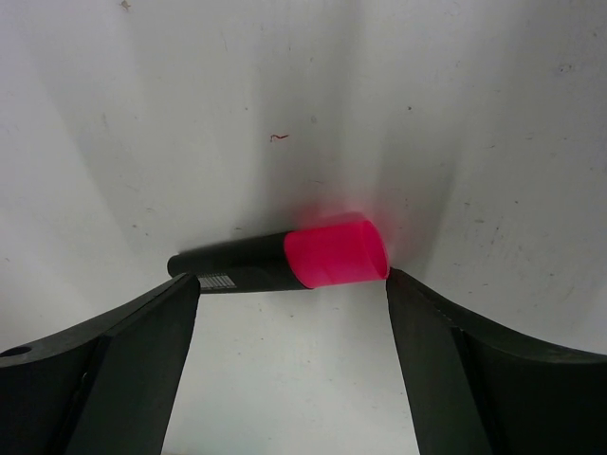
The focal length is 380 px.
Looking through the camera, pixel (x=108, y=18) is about 11.7 cm away.
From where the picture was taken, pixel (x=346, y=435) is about 28.6 cm away.
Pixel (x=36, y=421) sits 6.1 cm from the camera.
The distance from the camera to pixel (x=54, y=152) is 16.6 cm.
